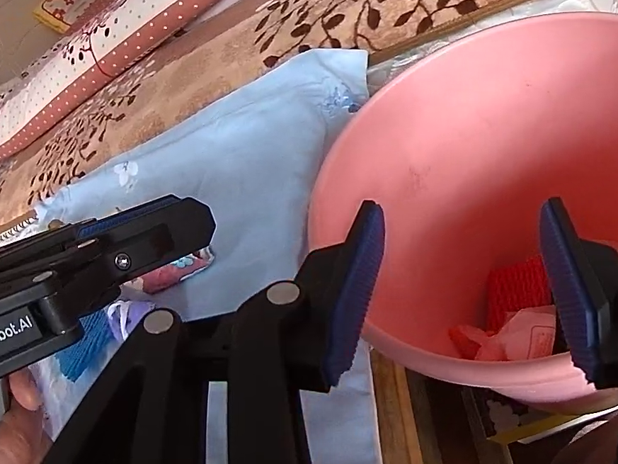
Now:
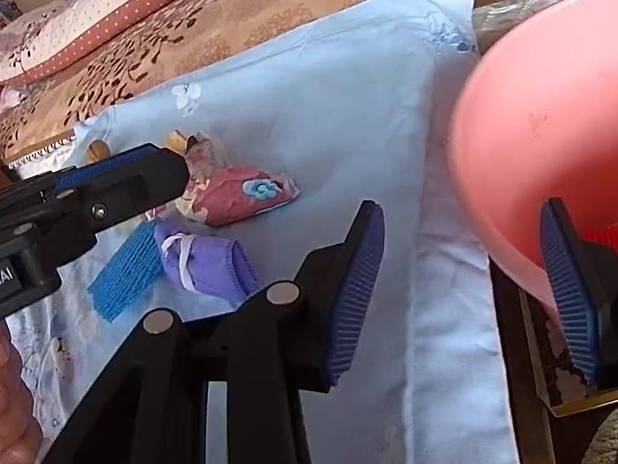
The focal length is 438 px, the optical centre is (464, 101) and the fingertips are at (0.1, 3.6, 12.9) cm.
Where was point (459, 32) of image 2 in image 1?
[351, 94]
